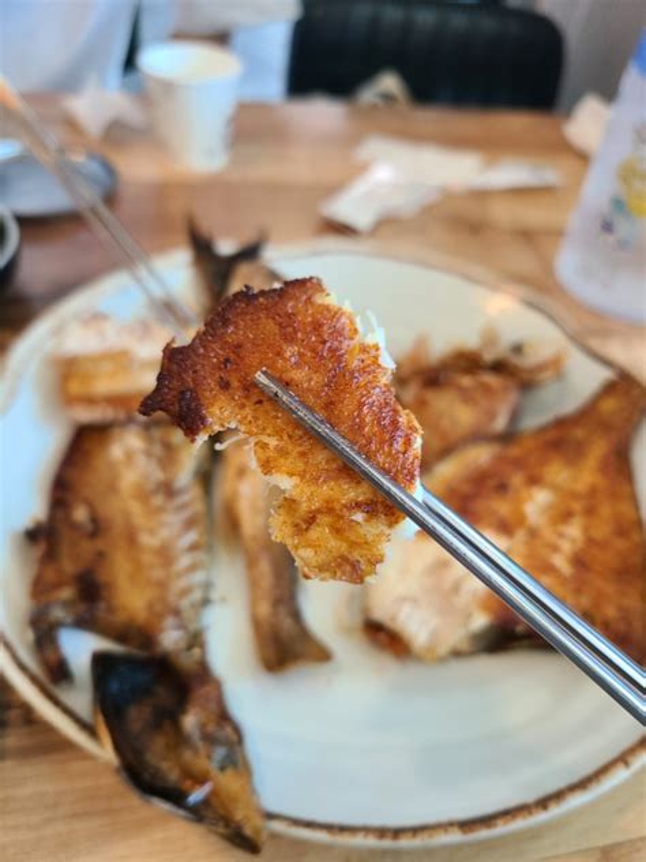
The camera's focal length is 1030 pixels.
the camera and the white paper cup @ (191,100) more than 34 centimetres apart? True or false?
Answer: True.
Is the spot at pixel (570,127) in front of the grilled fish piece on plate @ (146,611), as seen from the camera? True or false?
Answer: False.
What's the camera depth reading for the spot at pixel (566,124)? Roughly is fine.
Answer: I'd estimate 62 centimetres.
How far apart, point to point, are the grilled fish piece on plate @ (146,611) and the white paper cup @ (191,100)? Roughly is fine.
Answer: I get 29 centimetres.
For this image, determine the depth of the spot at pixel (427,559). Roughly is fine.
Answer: About 35 centimetres.
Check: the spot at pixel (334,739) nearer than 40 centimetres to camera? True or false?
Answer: True.
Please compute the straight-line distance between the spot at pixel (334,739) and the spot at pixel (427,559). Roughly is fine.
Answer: Roughly 7 centimetres in a straight line.
